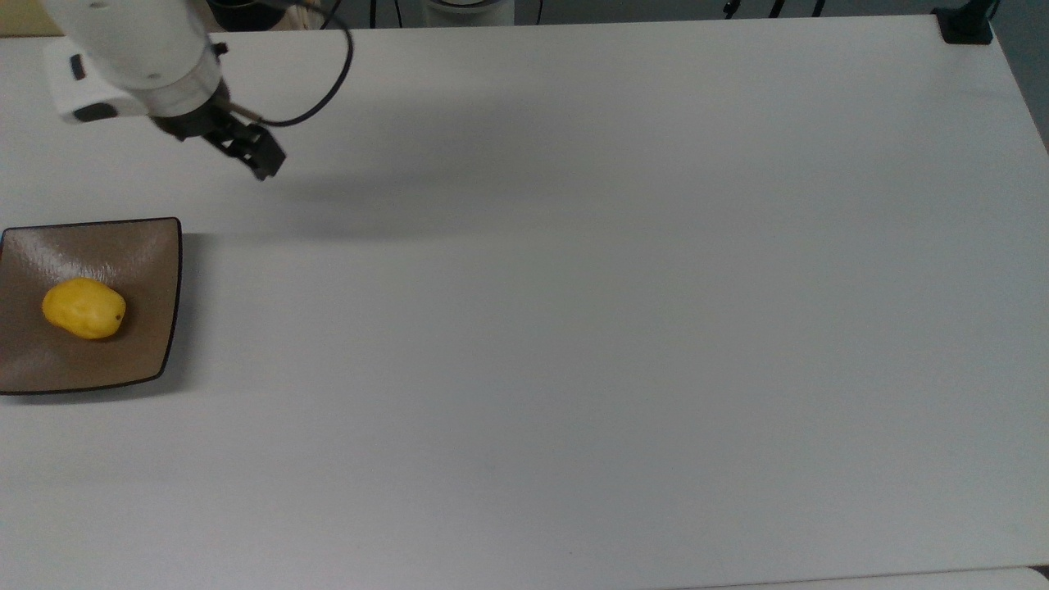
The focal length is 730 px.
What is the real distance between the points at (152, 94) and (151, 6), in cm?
9.5
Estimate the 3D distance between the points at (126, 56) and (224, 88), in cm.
14.3
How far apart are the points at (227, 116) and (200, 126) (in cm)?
3.2
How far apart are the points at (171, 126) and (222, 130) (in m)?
0.05
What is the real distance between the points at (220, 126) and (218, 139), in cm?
2.4
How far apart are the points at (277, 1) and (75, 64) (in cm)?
17.2
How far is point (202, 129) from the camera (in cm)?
64.6
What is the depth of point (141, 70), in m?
0.53
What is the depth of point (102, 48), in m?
0.50
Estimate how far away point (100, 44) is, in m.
0.49
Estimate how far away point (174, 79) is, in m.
0.56
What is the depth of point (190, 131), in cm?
64.2
